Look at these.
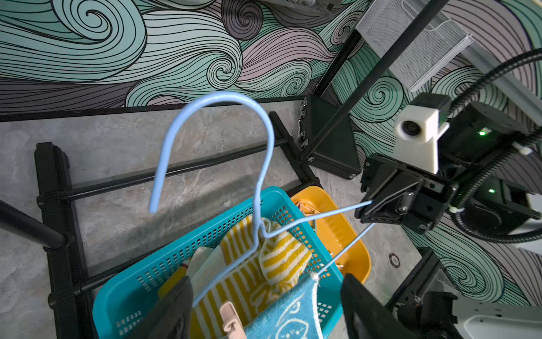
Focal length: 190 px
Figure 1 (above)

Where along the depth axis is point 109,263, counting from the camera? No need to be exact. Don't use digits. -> three hundred forty-seven millimetres
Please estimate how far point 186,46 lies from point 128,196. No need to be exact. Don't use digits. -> three hundred seventy-two millimetres
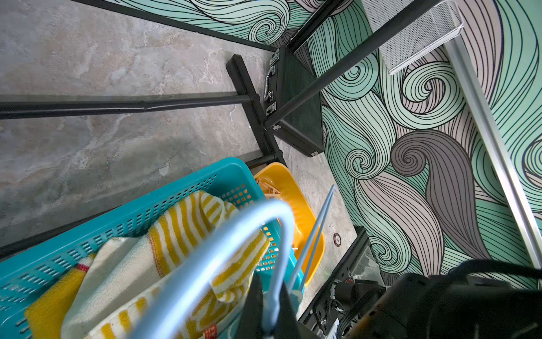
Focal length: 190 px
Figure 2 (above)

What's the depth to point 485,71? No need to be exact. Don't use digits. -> four hundred sixty-one millimetres
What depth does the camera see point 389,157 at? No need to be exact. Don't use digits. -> six hundred forty-eight millimetres
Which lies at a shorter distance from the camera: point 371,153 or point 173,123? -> point 173,123
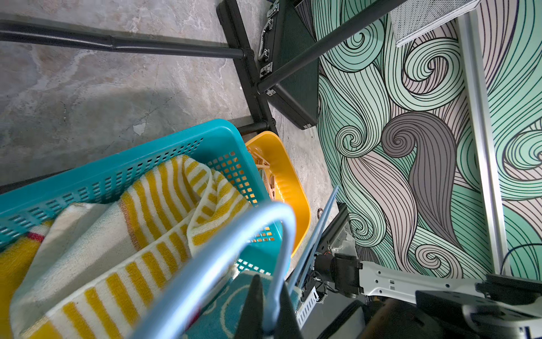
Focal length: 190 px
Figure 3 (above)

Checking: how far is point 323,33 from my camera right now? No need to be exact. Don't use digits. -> six hundred fifty-one millimetres
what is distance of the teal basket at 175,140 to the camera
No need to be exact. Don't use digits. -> two hundred twenty-nine millimetres
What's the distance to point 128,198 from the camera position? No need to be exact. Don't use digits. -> two hundred fifteen millimetres
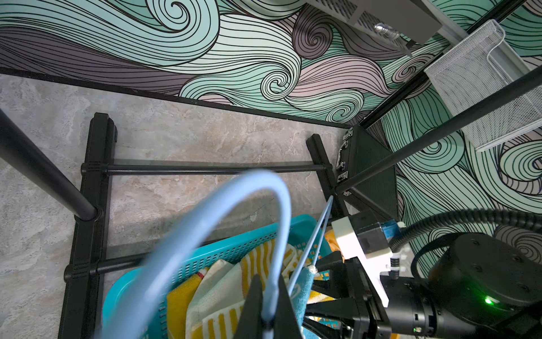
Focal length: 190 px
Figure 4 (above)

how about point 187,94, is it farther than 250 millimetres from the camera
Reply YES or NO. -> YES
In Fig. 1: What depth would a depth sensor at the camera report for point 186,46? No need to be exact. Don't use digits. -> four hundred eighty-eight millimetres
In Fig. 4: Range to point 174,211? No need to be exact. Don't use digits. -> three hundred ninety millimetres
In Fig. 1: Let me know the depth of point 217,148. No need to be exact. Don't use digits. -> five hundred fifty millimetres
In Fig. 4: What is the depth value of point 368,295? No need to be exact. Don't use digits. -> two hundred nine millimetres
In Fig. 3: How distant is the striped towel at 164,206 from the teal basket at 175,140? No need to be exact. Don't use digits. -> eighty-two millimetres
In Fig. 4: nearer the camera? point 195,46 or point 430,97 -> point 195,46
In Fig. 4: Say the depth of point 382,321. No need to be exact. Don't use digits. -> one hundred ninety millimetres
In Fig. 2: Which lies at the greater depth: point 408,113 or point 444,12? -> point 408,113
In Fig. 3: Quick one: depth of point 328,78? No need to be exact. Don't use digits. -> six hundred eighty-seven millimetres
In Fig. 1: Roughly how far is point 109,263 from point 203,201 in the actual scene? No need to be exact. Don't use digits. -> one hundred ninety-seven millimetres
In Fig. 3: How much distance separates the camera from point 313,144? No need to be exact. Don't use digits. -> six hundred sixty-six millimetres
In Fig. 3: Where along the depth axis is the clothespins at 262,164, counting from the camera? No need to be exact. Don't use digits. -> four hundred fifty-eight millimetres
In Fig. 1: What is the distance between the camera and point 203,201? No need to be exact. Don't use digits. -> four hundred sixty-three millimetres
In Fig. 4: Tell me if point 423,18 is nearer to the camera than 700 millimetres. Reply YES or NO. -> YES
